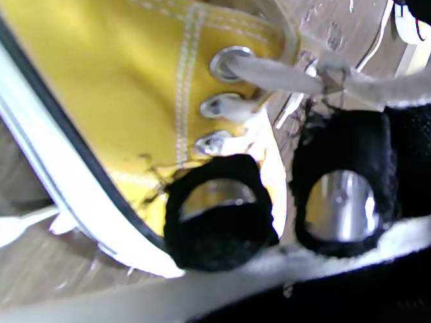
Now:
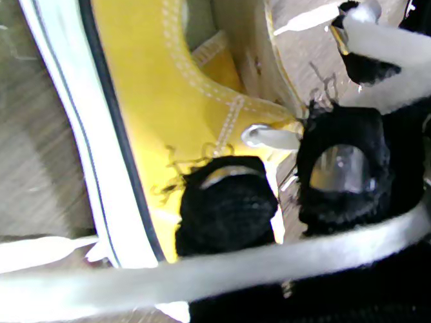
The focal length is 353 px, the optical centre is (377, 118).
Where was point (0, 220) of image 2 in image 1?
out of view
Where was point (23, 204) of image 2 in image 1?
out of view
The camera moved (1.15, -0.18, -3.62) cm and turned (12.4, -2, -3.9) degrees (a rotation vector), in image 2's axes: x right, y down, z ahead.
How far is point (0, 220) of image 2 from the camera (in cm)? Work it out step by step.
Same point in image 1: out of view, so can't triangulate
Depth by eye: about 12.2 cm
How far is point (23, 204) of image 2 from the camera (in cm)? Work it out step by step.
Same point in image 1: out of view, so can't triangulate
Depth by eye: about 12.7 cm
